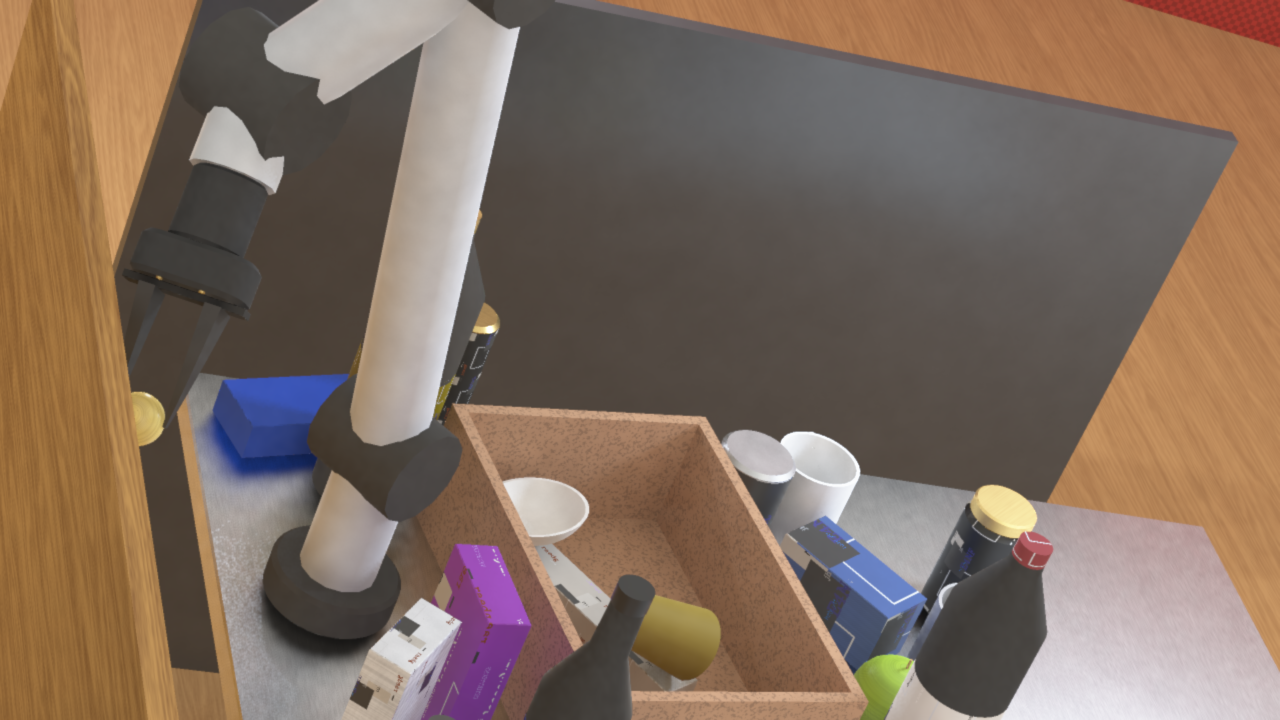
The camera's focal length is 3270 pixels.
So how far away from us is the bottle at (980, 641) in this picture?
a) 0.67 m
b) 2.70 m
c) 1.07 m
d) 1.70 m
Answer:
b)
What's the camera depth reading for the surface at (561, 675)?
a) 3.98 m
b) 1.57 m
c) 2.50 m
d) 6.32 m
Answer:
c)
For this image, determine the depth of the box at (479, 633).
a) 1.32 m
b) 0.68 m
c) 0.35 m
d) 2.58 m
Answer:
d)
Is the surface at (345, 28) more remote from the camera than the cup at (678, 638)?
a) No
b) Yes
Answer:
a)
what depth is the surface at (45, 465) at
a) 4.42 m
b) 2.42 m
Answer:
b)
